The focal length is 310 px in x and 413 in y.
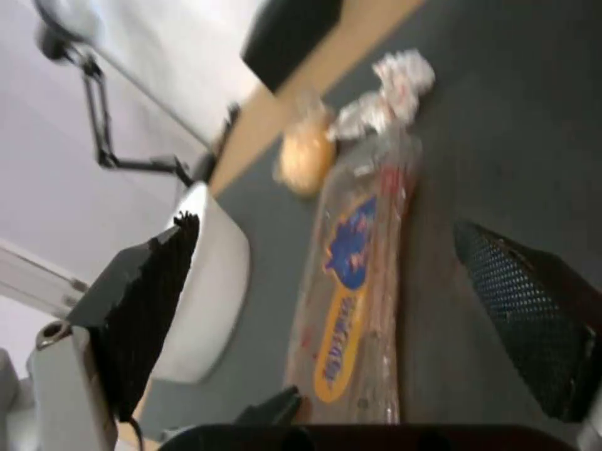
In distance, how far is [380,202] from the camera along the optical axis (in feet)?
0.799

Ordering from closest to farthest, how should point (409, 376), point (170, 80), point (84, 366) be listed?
point (84, 366)
point (409, 376)
point (170, 80)

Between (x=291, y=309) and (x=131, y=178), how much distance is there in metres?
0.918

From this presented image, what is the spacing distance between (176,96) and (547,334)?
103.8 cm

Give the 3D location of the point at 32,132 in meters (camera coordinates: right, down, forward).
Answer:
(-0.788, -0.210, 0.894)

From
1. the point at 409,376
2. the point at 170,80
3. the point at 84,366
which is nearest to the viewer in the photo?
the point at 84,366

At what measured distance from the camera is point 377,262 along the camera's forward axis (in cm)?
22.4

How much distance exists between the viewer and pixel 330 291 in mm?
244

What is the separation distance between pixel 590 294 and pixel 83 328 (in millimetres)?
122

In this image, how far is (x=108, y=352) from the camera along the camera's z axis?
0.229 ft

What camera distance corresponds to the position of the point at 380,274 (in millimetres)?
219

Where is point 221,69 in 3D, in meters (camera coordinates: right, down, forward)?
(-0.219, -0.330, 0.851)

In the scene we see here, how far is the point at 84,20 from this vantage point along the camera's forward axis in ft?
2.089

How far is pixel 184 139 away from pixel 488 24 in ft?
3.116

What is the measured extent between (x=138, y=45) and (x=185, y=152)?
0.287 m

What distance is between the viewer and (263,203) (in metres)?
0.469

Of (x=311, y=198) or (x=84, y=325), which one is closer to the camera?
(x=84, y=325)

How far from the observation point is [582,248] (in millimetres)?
159

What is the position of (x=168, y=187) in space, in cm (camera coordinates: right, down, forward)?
(-46.2, -10.5, 107.4)

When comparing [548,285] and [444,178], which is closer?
[548,285]

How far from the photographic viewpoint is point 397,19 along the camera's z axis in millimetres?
390

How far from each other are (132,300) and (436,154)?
246mm

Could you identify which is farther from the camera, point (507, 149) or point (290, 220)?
point (290, 220)
